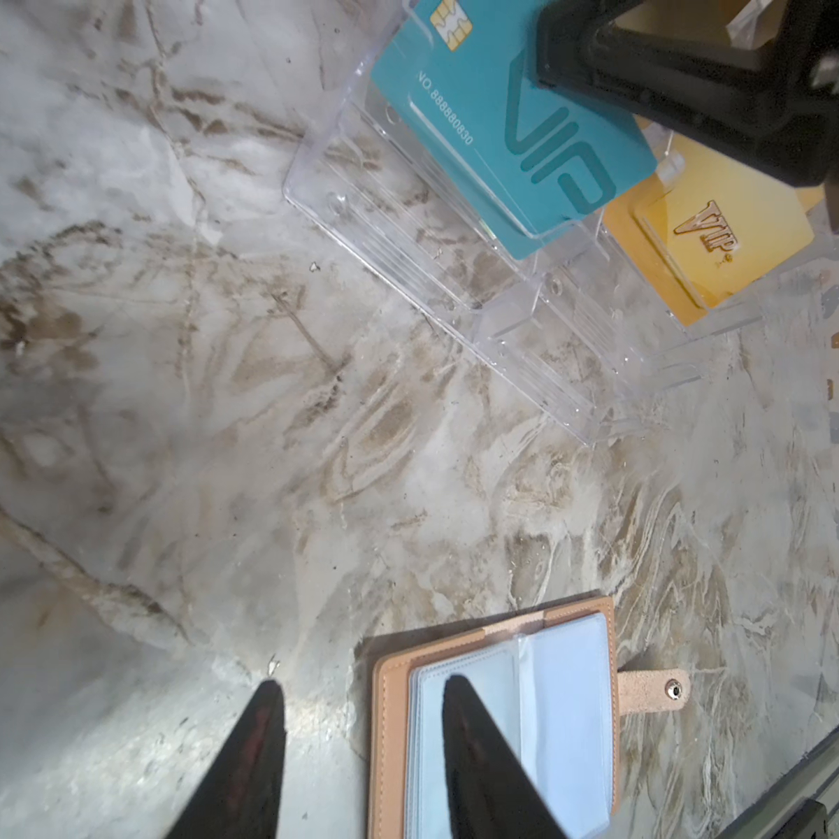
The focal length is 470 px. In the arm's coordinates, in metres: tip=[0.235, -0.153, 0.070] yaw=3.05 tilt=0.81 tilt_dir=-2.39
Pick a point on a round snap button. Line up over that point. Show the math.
Round snap button: pixel (675, 690)
Spot straight below the gripper: (240, 638)
Gap right in the picture ≈ 0.254 m
Gap up in the picture ≈ -0.063 m
Picture right, in the arm's axes = (cos(yaw), sin(yaw)) = (cos(3.05), sin(3.05)) = (-0.996, 0.091)
Picture up, in the arm's axes = (-sin(yaw), cos(yaw)) = (-0.091, -0.996)
Move = gap right × picture right + gap up × picture up = 0.254 × (-0.996, 0.091) + (-0.063) × (-0.091, -0.996) = (-0.247, 0.086) m
New position = tip + move = (0.235, -0.153) + (-0.247, 0.086) = (-0.012, -0.067) m
Distance to move = √((-0.247)² + 0.086²) = 0.262 m
Already lined up (within 0.02 m)? 0.262 ≥ 0.02, so no
